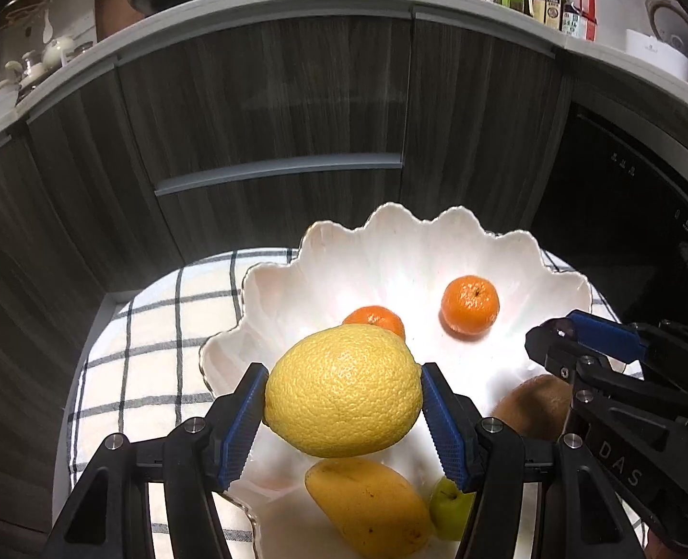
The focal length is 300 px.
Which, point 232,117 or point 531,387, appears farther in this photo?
point 232,117

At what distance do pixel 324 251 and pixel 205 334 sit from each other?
130 mm

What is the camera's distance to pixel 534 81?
45.3 centimetres

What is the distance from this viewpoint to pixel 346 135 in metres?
0.567

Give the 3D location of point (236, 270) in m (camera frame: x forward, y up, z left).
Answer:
(0.293, 0.010, 0.112)

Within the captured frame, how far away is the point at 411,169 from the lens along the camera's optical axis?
0.632 meters

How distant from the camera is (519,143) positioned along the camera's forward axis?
1.897 feet

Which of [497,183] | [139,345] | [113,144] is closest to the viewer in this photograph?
[139,345]

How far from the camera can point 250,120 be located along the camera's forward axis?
51.5 cm

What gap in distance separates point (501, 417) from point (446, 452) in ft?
0.340

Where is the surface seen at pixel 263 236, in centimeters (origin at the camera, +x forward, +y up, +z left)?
(73.0, 11.2, 20.4)

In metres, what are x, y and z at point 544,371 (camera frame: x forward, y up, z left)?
(0.190, -0.073, -0.163)

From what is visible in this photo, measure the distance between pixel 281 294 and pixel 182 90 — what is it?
1.745 feet

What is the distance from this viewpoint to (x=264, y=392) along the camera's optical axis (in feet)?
0.334

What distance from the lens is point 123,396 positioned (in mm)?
189

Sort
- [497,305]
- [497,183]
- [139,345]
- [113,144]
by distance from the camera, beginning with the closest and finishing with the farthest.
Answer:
1. [497,305]
2. [139,345]
3. [113,144]
4. [497,183]

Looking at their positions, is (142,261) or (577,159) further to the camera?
(142,261)

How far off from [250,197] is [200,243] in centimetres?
20.6

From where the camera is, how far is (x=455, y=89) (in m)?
0.490

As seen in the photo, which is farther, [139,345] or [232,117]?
[232,117]

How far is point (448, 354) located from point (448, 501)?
4.68 inches

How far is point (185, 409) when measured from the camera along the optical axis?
0.620ft

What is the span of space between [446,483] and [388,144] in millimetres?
616
